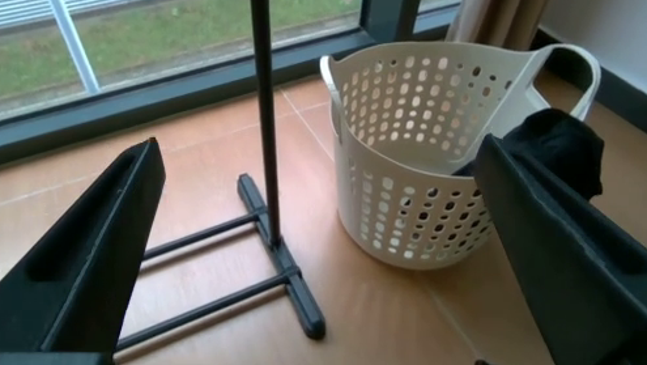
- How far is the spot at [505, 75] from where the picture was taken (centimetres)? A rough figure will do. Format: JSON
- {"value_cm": 86}
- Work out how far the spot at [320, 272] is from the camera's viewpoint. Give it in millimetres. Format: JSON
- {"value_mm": 865}
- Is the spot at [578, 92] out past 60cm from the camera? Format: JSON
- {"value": true}
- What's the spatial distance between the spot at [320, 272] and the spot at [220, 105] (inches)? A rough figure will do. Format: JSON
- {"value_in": 22}
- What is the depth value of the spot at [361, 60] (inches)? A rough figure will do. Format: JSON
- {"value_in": 34}
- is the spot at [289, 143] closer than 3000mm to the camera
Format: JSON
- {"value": true}
